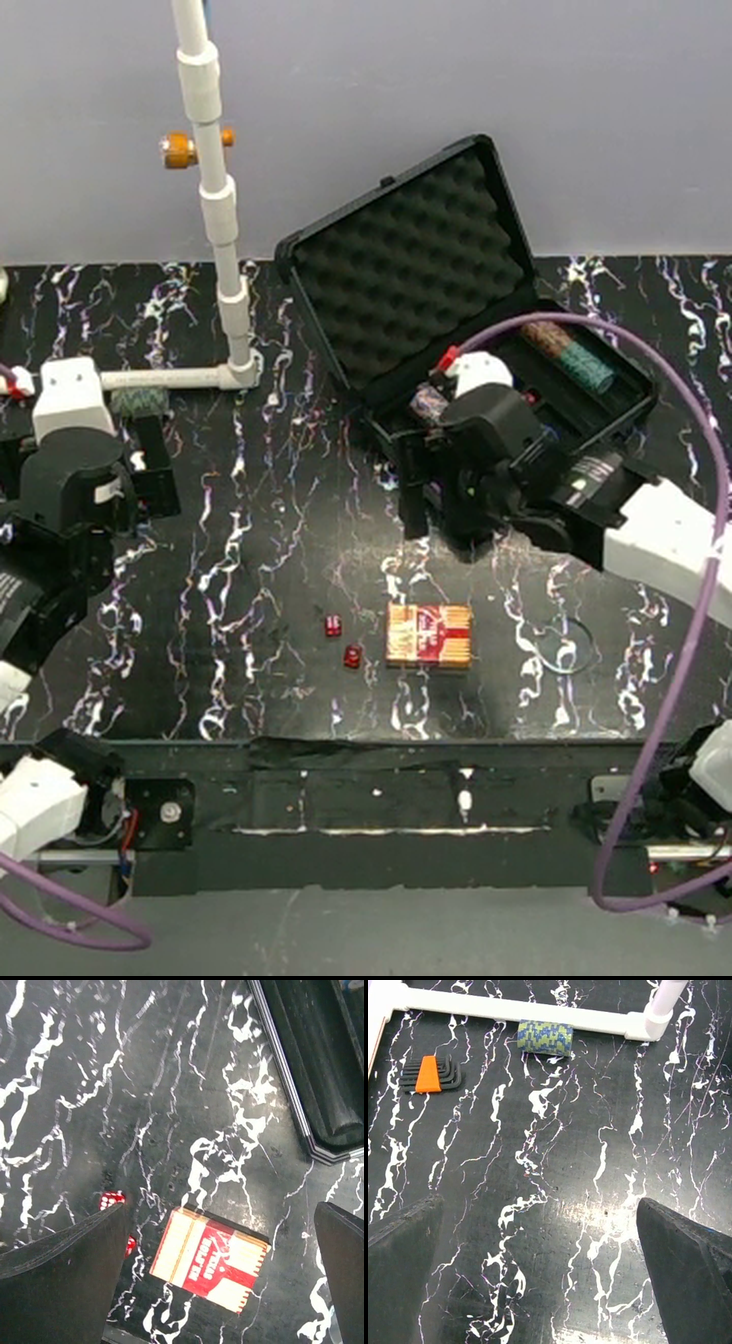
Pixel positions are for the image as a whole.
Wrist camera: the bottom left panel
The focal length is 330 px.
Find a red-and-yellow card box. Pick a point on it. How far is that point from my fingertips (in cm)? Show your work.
Where the fingertips would meet: at (222, 1207), depth ≈ 14.9 cm
Red-and-yellow card box: at (212, 1260), depth ≈ 29.3 cm
Ahead = object depth - fingertip depth = 29.3 - 14.9 = 14.4 cm
Right of the fingertips ≈ -1.1 cm
Down from the fingertips ≈ 6.5 cm
Distance = √(ahead² + right² + down²) = √(14.4² + (-1.1)² + 6.5²) = 15.8 cm
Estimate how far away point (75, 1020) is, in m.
0.314
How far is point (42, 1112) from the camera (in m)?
0.328
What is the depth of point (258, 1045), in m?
0.291
